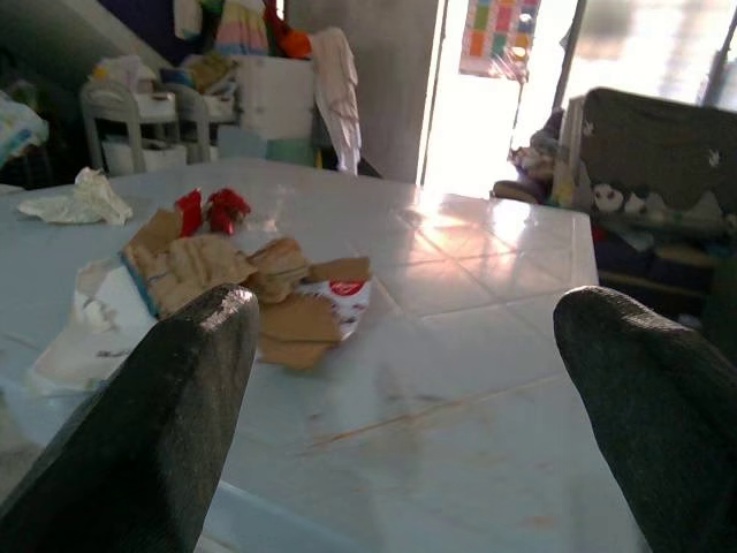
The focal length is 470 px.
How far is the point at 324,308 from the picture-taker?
0.360m

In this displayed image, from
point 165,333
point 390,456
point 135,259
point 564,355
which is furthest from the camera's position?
point 135,259

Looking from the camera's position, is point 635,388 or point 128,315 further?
point 128,315

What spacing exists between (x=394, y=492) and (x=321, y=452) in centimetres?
4.5

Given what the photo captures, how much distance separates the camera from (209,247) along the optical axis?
16.04 inches

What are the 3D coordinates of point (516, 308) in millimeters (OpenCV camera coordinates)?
(147, 35, 453)

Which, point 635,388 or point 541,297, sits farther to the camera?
point 541,297

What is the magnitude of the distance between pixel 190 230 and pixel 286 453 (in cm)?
36.1

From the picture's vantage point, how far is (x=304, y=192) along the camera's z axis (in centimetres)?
82.7

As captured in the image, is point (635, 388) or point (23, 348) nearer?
point (635, 388)

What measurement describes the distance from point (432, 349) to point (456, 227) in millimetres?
376

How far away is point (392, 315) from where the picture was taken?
409mm

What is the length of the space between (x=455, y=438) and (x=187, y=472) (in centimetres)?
23.2

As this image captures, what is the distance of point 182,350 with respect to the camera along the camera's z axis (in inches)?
2.69

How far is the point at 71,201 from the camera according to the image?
578mm

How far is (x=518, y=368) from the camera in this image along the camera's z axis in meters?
0.352

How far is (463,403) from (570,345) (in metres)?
0.220

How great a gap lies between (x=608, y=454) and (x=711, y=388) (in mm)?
27

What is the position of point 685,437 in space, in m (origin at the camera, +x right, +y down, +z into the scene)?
(0.044, 0.023, 0.064)

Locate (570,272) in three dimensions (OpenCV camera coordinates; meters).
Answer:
(0.251, 0.001, 0.569)

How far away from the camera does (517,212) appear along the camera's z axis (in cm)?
83.5

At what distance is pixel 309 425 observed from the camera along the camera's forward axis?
0.887 feet

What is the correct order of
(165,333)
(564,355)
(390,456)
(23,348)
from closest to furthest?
(165,333) → (564,355) → (390,456) → (23,348)
